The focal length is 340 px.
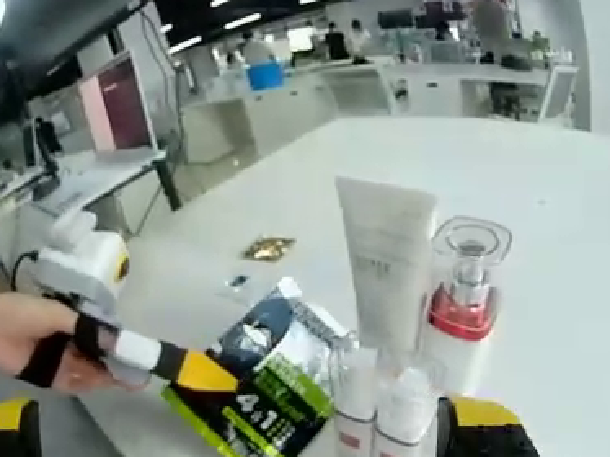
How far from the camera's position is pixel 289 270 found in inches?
17.96

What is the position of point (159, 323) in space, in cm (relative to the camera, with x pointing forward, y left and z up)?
(39.8, 18.2, -12.1)

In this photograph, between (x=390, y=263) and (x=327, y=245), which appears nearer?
(x=390, y=263)

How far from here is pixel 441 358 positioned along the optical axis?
17.3cm

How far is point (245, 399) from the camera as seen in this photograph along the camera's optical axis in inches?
9.29

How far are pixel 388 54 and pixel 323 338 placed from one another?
16.628ft

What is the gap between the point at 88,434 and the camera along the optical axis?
25.0cm

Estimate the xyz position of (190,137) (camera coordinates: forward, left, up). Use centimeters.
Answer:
(359.1, 123.9, 102.2)

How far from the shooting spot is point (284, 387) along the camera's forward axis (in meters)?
0.25

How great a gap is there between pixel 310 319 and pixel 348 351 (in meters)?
0.12

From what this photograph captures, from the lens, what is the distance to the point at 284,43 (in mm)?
4678

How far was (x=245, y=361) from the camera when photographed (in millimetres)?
251

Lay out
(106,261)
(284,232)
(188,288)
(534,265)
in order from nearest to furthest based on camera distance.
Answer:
(106,261) → (534,265) → (188,288) → (284,232)

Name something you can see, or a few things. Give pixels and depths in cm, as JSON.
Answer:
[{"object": "red collar", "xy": [462, 317], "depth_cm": 16.0}, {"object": "sachet pack", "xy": [269, 390], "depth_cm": 24.5}]

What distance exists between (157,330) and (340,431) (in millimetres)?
288

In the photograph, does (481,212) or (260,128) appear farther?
(260,128)

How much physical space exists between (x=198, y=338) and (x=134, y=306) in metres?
0.14

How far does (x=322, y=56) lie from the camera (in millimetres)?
4738
